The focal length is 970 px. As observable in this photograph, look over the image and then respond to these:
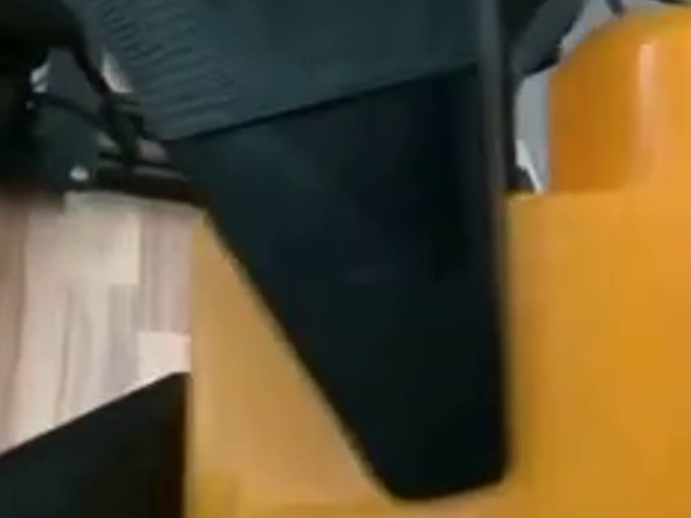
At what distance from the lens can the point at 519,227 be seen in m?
0.086

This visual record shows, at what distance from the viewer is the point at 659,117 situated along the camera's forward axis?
8.6 centimetres

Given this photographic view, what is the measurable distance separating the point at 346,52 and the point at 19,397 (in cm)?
46.3

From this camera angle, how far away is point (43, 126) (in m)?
0.595

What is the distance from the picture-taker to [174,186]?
0.628 meters

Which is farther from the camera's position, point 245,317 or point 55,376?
point 55,376

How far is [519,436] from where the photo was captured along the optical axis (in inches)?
3.27

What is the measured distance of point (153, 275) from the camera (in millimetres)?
587

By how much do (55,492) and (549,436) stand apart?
0.132 feet

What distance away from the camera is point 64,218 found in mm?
595

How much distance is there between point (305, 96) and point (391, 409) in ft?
0.088

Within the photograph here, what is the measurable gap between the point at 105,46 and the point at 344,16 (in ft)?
0.064

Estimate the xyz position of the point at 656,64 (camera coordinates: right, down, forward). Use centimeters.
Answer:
(2.9, -1.8, 8.8)

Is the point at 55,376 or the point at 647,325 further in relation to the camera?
the point at 55,376

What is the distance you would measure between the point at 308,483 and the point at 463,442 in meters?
0.015

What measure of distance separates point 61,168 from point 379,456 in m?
0.534

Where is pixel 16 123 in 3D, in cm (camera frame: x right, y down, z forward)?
(-18.7, -7.8, 58.8)

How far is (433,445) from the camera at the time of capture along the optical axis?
3.22 inches

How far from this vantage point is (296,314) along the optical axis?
8.3 cm

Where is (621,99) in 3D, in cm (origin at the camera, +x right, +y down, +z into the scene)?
(2.6, -1.5, 8.9)
